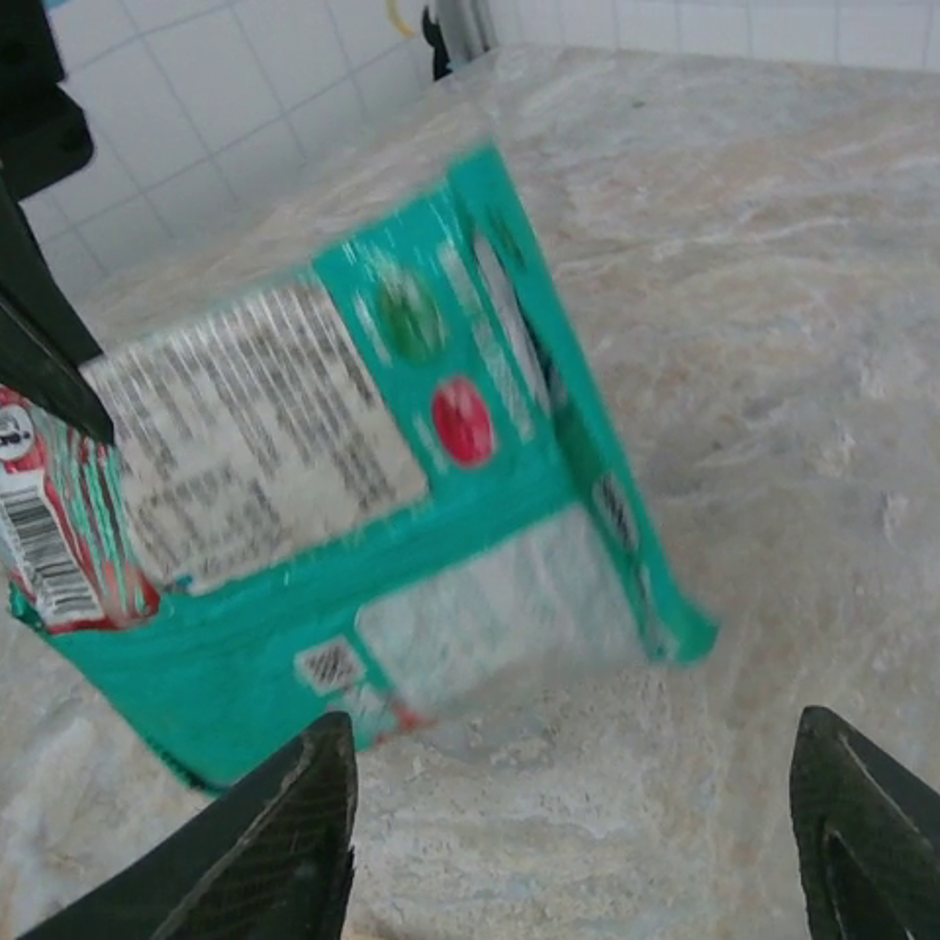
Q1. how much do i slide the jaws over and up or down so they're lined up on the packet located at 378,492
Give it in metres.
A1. left by 0.039, up by 0.003

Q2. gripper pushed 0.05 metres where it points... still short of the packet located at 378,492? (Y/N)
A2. Y.

